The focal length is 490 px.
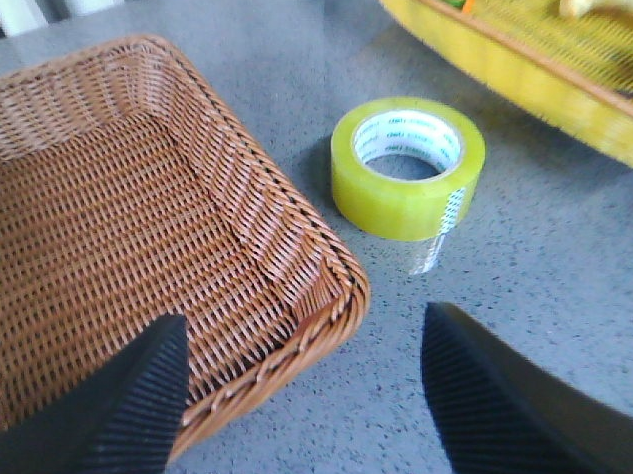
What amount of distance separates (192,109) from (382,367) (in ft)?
0.792

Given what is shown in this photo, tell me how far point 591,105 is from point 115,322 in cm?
36.9

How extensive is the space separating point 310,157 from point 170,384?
331mm

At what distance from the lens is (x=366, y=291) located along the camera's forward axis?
0.262 meters

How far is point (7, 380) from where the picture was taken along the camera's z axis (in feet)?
0.972

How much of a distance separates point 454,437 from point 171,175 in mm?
341

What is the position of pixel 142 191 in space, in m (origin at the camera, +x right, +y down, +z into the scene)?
(-0.136, -0.036, 0.385)

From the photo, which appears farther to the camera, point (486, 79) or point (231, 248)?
point (486, 79)

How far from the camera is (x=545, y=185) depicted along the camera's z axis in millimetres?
384

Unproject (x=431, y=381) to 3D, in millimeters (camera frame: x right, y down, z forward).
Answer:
(26, 33, 113)

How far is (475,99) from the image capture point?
0.454 m

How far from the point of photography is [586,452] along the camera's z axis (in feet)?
0.208

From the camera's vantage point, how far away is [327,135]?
435 mm

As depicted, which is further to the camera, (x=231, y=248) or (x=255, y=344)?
(x=231, y=248)

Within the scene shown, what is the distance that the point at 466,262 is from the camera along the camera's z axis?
0.347m

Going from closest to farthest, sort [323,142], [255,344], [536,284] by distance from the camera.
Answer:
[255,344] → [536,284] → [323,142]

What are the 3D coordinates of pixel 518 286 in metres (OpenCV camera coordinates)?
(0.136, 0.033, 0.333)

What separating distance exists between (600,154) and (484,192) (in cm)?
10.6

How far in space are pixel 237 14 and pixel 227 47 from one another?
0.229 ft

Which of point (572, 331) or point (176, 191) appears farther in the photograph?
point (176, 191)

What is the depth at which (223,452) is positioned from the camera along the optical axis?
28.2 cm

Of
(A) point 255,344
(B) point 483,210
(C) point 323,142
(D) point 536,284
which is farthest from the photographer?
(C) point 323,142

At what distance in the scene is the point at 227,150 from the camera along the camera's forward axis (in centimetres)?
35.1
